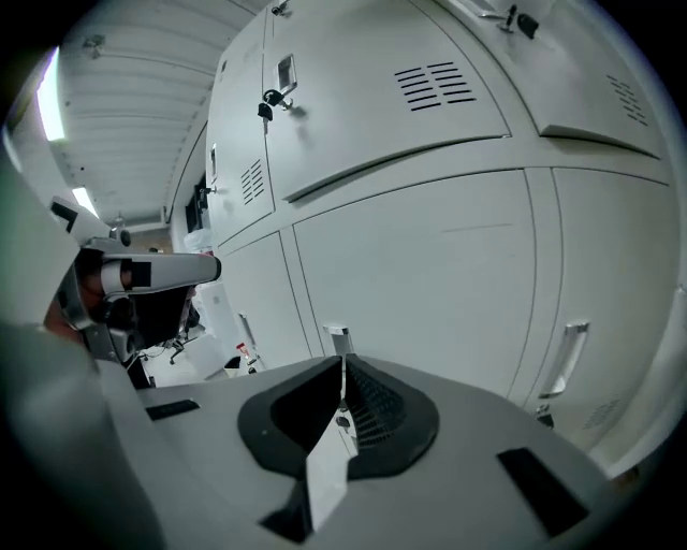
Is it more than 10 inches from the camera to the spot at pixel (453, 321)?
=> no
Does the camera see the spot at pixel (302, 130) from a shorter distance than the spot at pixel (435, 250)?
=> no
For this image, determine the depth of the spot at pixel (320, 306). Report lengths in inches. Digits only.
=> 8.8
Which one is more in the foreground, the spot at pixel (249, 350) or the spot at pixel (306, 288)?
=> spot at pixel (306, 288)
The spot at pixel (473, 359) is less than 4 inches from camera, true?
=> no
